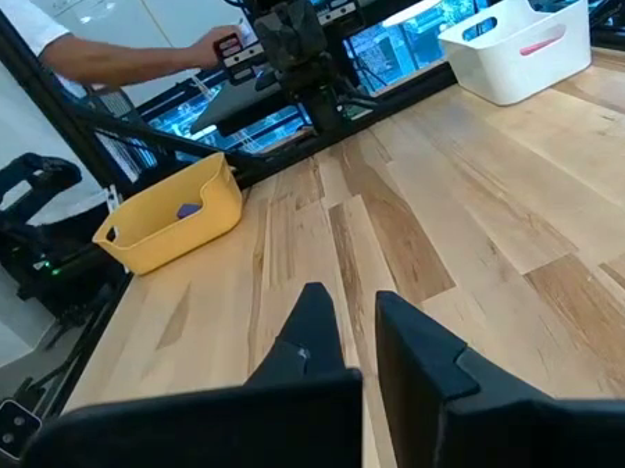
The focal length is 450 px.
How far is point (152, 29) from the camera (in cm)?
296.3
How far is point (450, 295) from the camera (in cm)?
34.0
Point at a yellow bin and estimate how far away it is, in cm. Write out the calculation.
Position in the image: (156, 238)
Edges: (107, 251), (236, 184)
Span in the image = sqrt((236 - 107)^2 + (251 - 184)^2) = 145 px
Real span: about 20.0 cm
Distance from the camera = focal length * real span / span in the image = 450 * 20.0 / 145 = 62.1 cm
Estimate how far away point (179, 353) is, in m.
0.443
